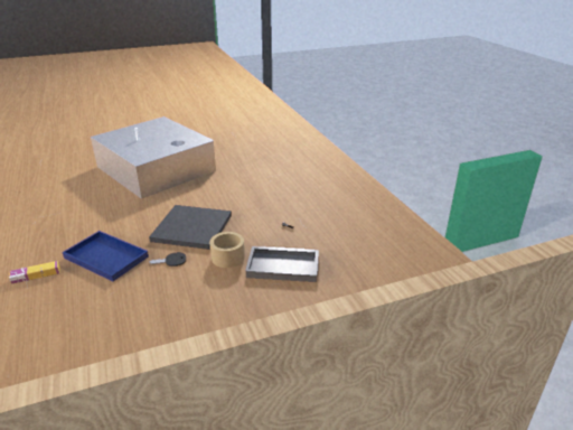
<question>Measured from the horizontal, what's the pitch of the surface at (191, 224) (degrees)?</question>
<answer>0 degrees</answer>
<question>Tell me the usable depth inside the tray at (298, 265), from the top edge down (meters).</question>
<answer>0.008 meters</answer>
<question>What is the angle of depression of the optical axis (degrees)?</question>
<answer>32 degrees</answer>
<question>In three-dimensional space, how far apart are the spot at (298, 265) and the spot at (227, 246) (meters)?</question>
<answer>0.100 meters</answer>
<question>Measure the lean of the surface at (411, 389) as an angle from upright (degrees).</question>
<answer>0 degrees</answer>
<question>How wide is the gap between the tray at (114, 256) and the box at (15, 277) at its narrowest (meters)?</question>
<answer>0.015 meters</answer>
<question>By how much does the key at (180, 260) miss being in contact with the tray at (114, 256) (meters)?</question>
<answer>0.011 meters</answer>
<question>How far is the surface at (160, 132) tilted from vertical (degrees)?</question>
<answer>90 degrees</answer>
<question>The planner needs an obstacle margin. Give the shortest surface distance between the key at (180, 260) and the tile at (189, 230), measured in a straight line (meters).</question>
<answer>0.017 meters</answer>
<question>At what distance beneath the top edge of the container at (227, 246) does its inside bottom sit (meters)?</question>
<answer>0.020 meters</answer>
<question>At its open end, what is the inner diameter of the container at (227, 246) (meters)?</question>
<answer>0.034 meters</answer>
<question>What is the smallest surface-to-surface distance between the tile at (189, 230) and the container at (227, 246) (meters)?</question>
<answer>0.009 meters</answer>
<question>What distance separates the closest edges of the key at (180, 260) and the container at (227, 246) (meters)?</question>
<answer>0.032 meters</answer>
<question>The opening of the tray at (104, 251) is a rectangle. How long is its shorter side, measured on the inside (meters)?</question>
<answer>0.056 meters</answer>
